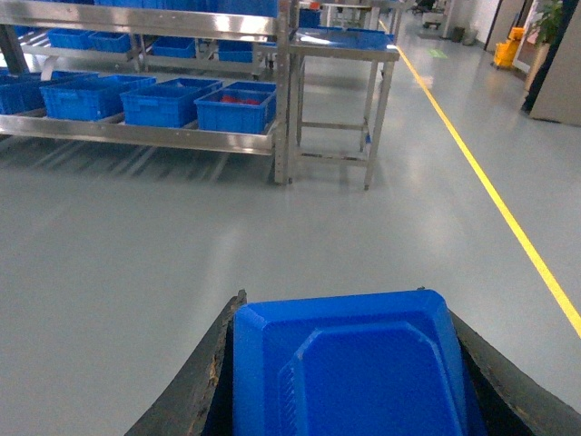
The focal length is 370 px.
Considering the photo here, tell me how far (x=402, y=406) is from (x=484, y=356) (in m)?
0.021

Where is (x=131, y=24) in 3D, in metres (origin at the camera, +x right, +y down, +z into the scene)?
(-0.751, -0.910, 1.632)

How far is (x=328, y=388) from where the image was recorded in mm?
63

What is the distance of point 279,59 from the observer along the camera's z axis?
5.817ft

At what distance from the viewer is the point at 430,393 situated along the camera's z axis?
0.217 feet

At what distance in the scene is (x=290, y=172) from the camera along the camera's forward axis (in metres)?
2.217

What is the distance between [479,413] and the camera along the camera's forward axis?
68 millimetres

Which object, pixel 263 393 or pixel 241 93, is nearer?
pixel 263 393

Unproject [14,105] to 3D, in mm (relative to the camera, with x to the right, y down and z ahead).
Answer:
(-1527, -654, 1965)

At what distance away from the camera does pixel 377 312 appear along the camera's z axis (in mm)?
69

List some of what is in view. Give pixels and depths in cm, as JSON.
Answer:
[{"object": "blue bin", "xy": [162, 103], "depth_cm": 191.0}]

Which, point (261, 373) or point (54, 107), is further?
point (54, 107)

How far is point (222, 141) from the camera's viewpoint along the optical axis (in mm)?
1933

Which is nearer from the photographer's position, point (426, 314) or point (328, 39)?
point (426, 314)

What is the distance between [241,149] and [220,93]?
50.1 centimetres

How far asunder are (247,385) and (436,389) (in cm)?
3.4

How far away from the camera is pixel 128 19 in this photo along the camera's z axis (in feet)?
5.323

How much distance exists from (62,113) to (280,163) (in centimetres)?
121.3
